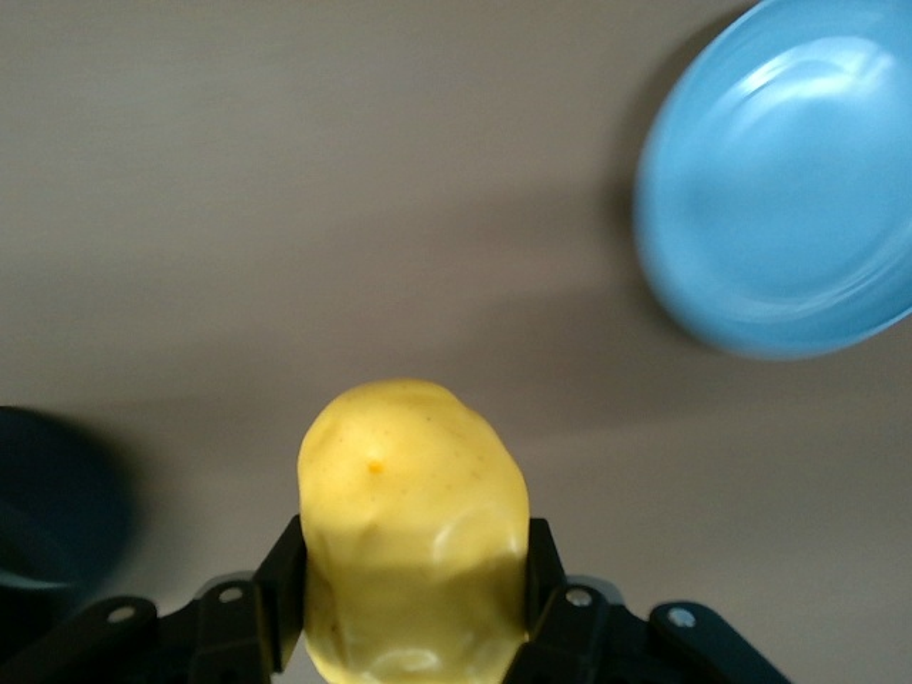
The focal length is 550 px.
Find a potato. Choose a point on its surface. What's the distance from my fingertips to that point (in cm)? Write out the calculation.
Where the fingertips would meet: pixel (423, 545), depth: about 16.4 cm
Potato: pixel (416, 498), depth: about 12.4 cm
Forward = object depth - fingertip depth = 12.4 - 16.4 = -4.0 cm
Right of the fingertips: about 0.1 cm
Down from the fingertips: about -2.5 cm
Total distance = sqrt(forward^2 + right^2 + down^2) = sqrt((-4.0)^2 + 0.1^2 + (-2.5)^2) = 4.7 cm
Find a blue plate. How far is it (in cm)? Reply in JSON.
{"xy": [774, 184], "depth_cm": 31.2}
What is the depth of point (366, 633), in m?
0.123
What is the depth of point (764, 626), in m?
0.424
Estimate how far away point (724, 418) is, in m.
0.367
